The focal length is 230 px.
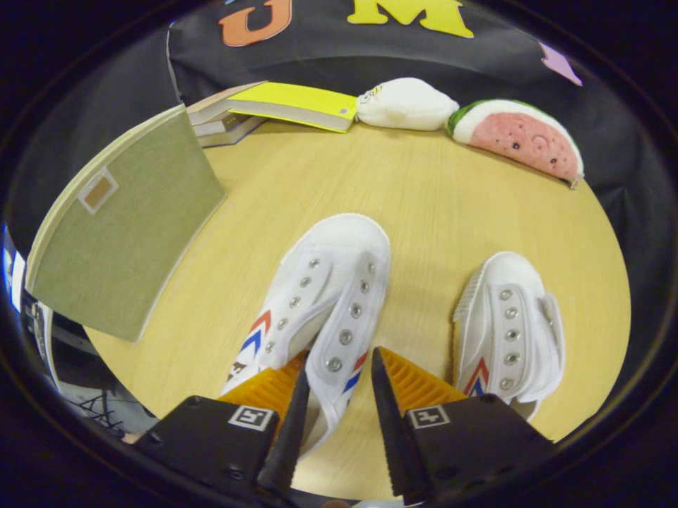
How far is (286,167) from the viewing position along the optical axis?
1.070 ft

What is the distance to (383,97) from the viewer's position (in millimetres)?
310

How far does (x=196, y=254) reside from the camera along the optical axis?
0.231 m

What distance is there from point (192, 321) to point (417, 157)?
399 mm

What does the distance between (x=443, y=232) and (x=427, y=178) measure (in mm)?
114

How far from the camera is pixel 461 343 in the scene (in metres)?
0.134

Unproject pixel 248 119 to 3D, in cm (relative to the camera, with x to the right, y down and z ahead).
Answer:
(-20.9, -35.7, 40.4)

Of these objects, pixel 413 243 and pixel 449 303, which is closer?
pixel 449 303

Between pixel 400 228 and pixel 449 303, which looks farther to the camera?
pixel 400 228

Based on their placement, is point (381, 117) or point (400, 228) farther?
point (381, 117)

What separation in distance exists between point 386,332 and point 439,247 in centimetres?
11.1

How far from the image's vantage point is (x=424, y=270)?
0.643 ft

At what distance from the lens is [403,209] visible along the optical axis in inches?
9.75

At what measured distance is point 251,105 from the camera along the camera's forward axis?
32.0cm

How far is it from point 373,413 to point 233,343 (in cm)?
13.0

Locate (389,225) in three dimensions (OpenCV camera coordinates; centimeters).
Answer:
(5.3, -3.5, 23.3)

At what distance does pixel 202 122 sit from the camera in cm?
31.9
